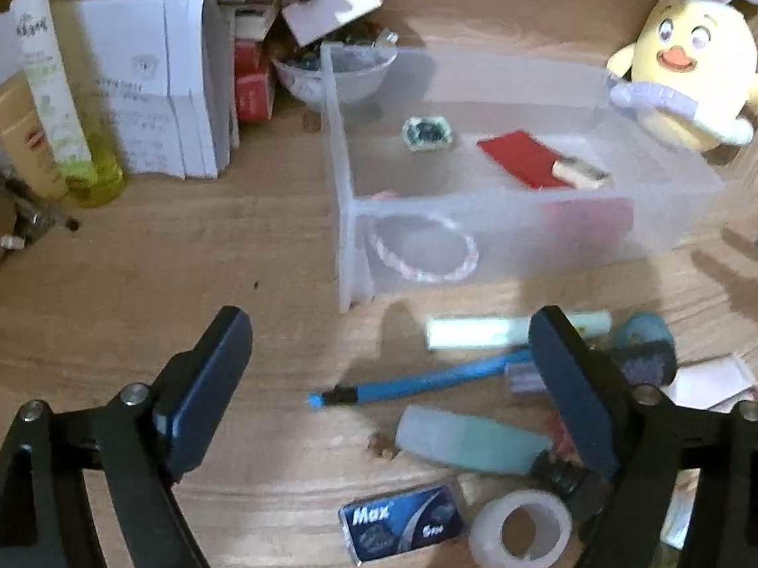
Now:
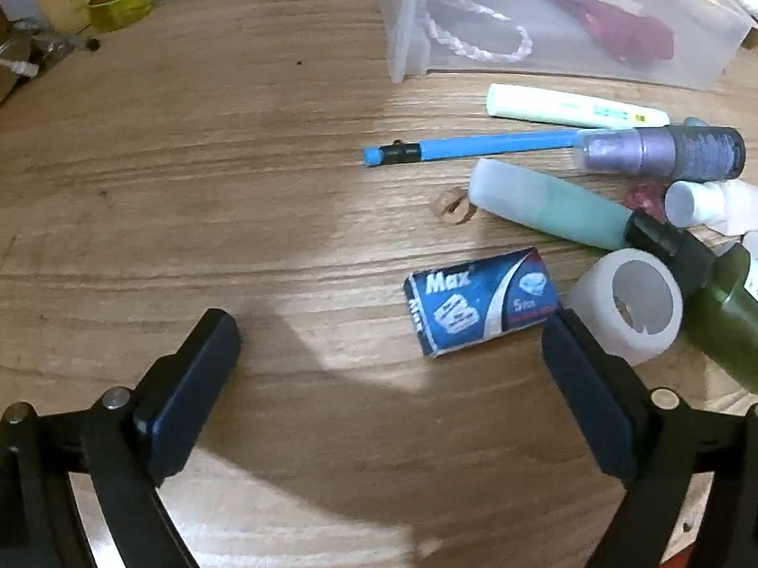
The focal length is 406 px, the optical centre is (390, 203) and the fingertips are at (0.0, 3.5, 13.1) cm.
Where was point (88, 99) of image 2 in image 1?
[72, 295]
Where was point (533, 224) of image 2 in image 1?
[449, 462]
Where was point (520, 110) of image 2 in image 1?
[455, 342]
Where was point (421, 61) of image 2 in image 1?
[367, 288]
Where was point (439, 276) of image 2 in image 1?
[364, 510]
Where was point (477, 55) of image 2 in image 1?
[421, 278]
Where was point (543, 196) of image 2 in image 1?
[460, 438]
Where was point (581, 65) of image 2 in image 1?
[529, 266]
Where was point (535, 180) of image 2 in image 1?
[454, 423]
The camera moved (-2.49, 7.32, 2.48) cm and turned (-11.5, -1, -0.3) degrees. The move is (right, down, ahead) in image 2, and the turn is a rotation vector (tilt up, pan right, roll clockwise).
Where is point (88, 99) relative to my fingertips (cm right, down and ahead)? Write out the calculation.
Match in image 1: (72, 295)
Lens distortion: too large to triangulate
Estimated depth ≈ 17.2 cm
Right of the camera ≈ -16.6 cm
Down from the camera ≈ -5.7 cm
From the fingertips = (right, down, depth) - fingertips = (-16.6, -5.7, 17.2) - (0.0, 3.5, 13.1) = (-16.6, -9.2, 4.1) cm
Between the fingers? no
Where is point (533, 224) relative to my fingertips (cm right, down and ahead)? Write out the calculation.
Match in image 1: (449, 462)
Lens distortion: too large to triangulate
Estimated depth ≈ 14.2 cm
Right of the camera ≈ 5.2 cm
Down from the camera ≈ 0.7 cm
From the fingertips = (right, down, depth) - fingertips = (5.2, 0.7, 14.2) - (0.0, 3.5, 13.1) = (5.2, -2.8, 1.1) cm
Between the fingers? no
